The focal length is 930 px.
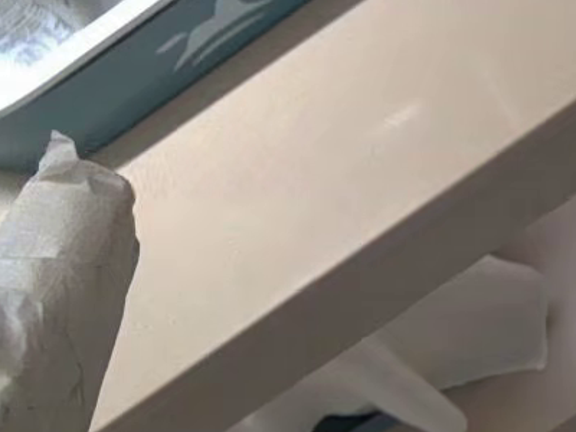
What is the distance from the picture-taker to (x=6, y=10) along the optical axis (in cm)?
48.7

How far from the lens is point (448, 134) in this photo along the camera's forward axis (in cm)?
41.6

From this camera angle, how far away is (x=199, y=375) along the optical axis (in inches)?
17.62

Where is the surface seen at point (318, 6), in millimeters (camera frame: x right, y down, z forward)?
(17, -104, 476)

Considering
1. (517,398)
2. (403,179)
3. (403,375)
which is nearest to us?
(403,179)

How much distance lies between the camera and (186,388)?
45.3 cm

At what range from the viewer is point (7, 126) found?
1.558 feet

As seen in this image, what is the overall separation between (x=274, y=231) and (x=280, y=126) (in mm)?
54

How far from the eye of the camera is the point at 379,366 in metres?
0.72

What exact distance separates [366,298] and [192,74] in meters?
0.14

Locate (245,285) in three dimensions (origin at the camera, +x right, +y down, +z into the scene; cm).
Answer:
(-1.8, 3.2, 43.6)

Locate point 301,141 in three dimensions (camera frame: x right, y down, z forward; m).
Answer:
(0.008, -0.035, 0.451)

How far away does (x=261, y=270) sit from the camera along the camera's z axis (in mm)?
436

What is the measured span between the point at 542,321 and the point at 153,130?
0.48 m

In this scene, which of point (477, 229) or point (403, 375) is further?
point (403, 375)

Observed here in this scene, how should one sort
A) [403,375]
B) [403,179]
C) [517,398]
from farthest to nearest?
[517,398], [403,375], [403,179]

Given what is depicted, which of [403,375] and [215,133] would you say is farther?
[403,375]

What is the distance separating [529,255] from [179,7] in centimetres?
54.7

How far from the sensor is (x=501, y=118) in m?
0.41

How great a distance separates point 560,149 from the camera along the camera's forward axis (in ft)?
1.38

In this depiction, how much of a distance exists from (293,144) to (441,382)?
0.39 m

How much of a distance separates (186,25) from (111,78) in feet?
0.14
